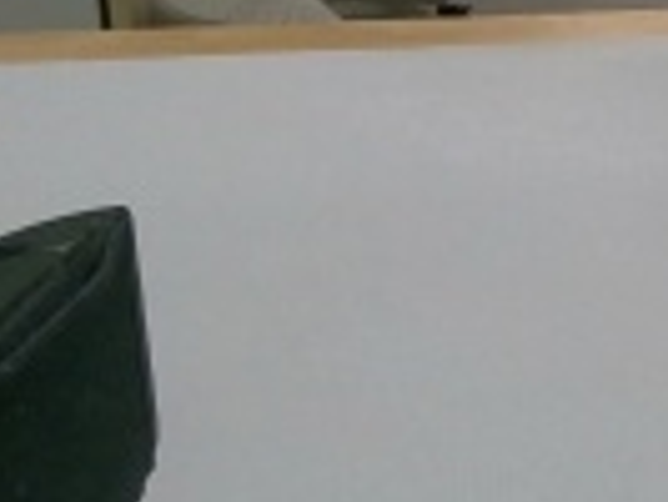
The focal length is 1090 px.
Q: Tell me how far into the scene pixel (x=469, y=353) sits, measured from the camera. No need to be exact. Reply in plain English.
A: The depth of pixel (x=469, y=353) is 25 centimetres.
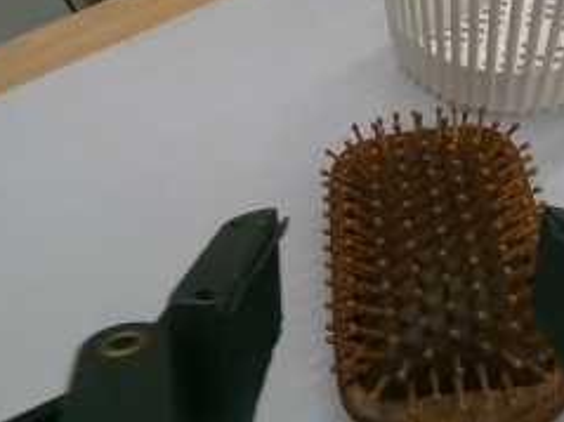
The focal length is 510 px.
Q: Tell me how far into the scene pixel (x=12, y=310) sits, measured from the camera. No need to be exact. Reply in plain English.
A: The depth of pixel (x=12, y=310) is 25 centimetres.
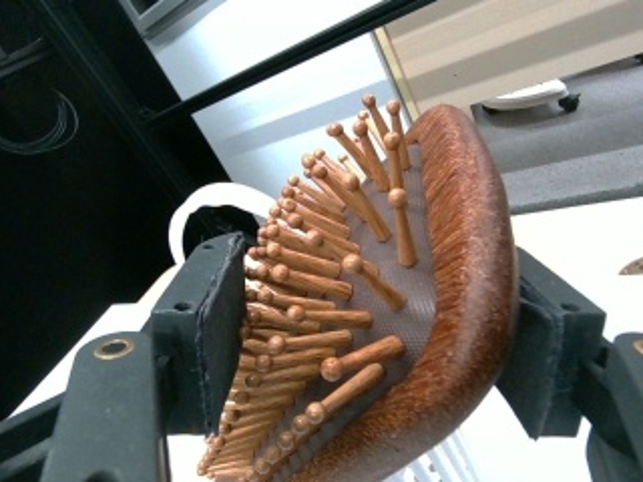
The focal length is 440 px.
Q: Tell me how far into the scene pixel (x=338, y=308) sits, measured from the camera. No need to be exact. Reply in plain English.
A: The depth of pixel (x=338, y=308) is 10 centimetres.
